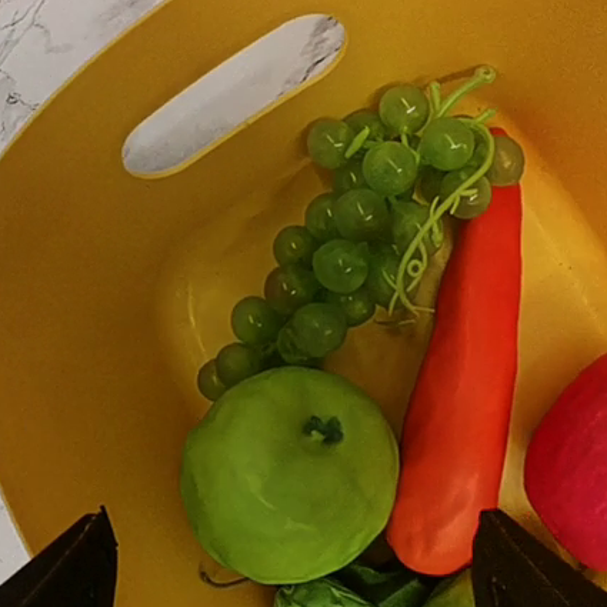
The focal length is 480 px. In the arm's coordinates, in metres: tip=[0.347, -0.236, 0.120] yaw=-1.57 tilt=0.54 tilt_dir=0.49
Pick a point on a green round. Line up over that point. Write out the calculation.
Green round: pixel (286, 503)
Where the gripper would land: (329, 482)
Gap right in the picture ≈ -0.011 m
Gap up in the picture ≈ -0.005 m
Picture right, in the arm's axes = (cos(yaw), sin(yaw)) = (cos(-1.57), sin(-1.57)) = (0.001, -1.000)
Picture up, in the arm's axes = (-sin(yaw), cos(yaw)) = (1.000, 0.001)
Move = gap right × picture right + gap up × picture up = -0.011 × (0.001, -1.000) + (-0.005) × (1.000, 0.001) = (-0.005, 0.011) m
Target = tip + move = (0.347, -0.236) + (-0.005, 0.011) = (0.342, -0.225) m
Length of the move = √((-0.005)² + 0.011²) = 0.012 m
Already lined up (within 0.02 m)? 0.012 < 0.02, so yes
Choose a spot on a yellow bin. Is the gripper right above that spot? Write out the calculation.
Yellow bin: pixel (102, 276)
Where the gripper would land: (329, 482)
Gap right in the picture ≈ -0.089 m
Gap up in the picture ≈ 0.064 m
Picture right, in the arm's axes = (cos(yaw), sin(yaw)) = (cos(-1.57), sin(-1.57)) = (0.001, -1.000)
Picture up, in the arm's axes = (-sin(yaw), cos(yaw)) = (1.000, 0.001)
Move = gap right × picture right + gap up × picture up = -0.089 × (0.001, -1.000) + 0.064 × (1.000, 0.001) = (0.064, 0.089) m
Target = tip + move = (0.347, -0.236) + (0.064, 0.089) = (0.411, -0.147) m
Length of the move = √(0.064² + 0.089²) = 0.110 m
Lined up (within 0.02 m)? 0.110 ≥ 0.02, so no
